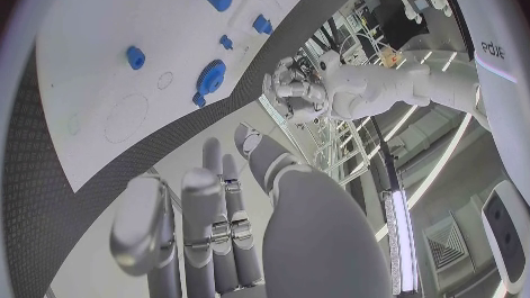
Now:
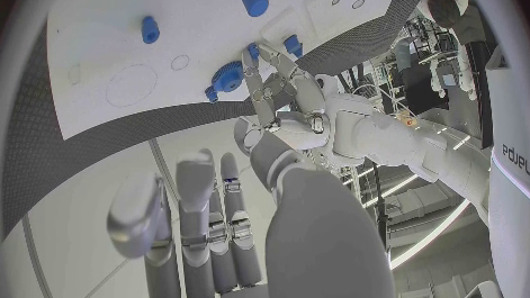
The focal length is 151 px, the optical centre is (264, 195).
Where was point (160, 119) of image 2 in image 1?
[158, 142]
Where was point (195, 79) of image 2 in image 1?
[181, 91]
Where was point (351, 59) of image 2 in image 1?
[320, 16]
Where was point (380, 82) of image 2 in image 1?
[356, 30]
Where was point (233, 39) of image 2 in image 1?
[207, 41]
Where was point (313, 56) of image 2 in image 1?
[283, 28]
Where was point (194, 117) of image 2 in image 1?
[187, 129]
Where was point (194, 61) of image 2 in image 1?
[177, 74]
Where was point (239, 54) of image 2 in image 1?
[215, 52]
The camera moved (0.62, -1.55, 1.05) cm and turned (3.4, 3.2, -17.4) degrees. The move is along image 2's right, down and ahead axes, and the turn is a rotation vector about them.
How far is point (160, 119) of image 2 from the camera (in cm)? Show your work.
Match in image 1: (158, 142)
Lens distortion: too large to triangulate
Estimated depth: about 23.0 cm
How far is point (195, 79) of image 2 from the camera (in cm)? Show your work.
Match in image 1: (181, 91)
Lens distortion: too large to triangulate
Estimated depth: about 18.8 cm
